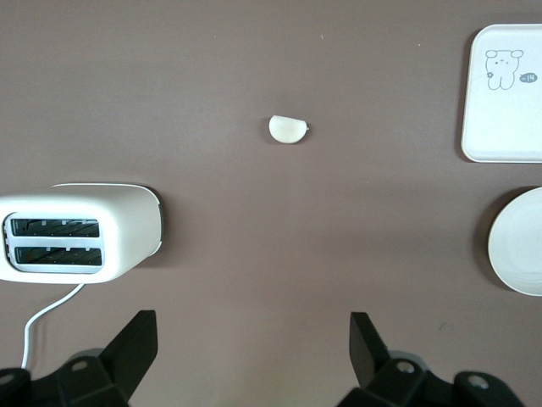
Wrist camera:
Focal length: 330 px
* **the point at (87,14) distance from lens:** 55.6 cm
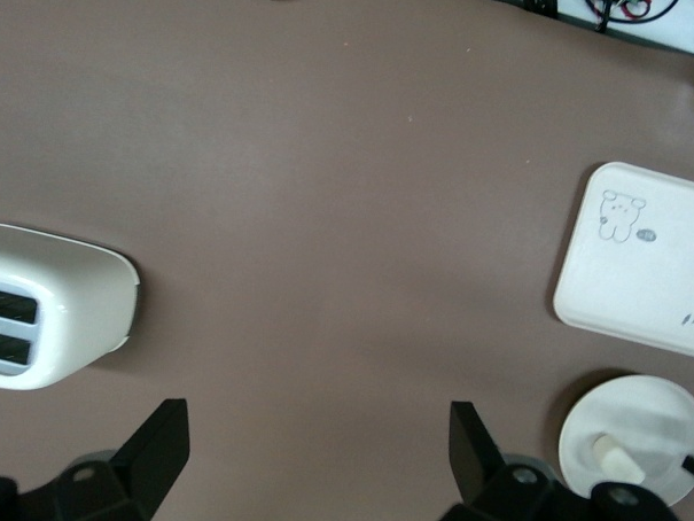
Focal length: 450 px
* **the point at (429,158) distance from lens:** 57.1 cm
